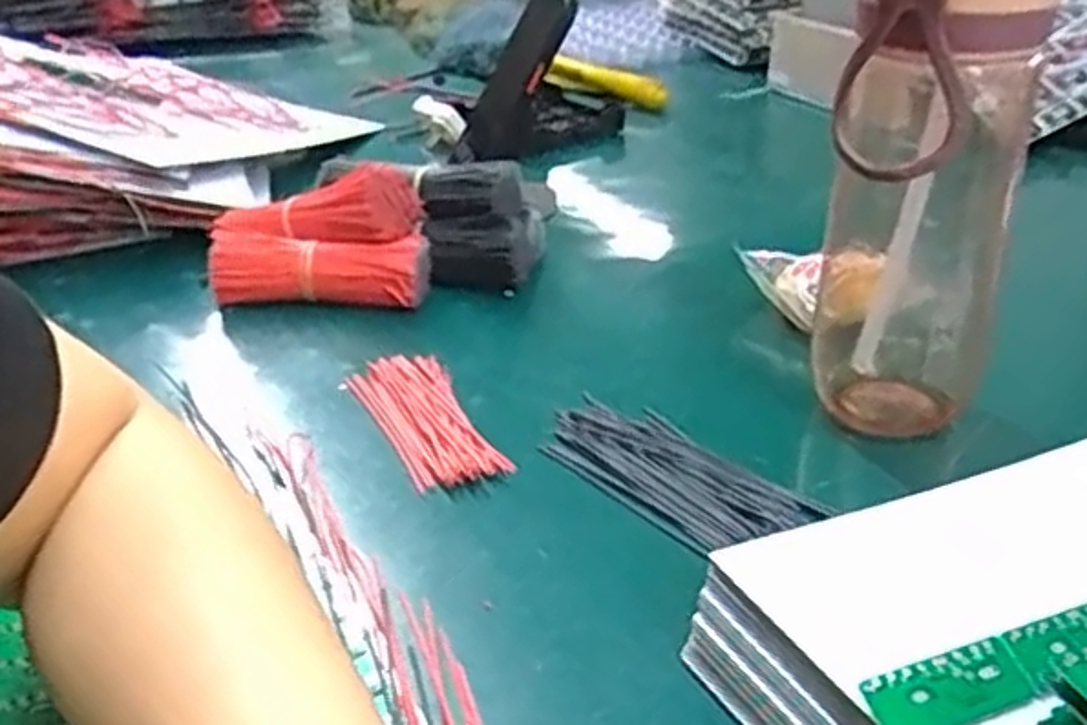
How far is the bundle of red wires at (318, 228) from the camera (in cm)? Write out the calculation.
Opposite edges: (208, 246), (428, 246)
Real size ~ 12.6 cm
Size in the image = 428 - 208 = 220 px
Focal length ~ 1060 px
Depth = focal length * real size / size in the image = 1060 * 12.6 / 220 = 60.7 cm
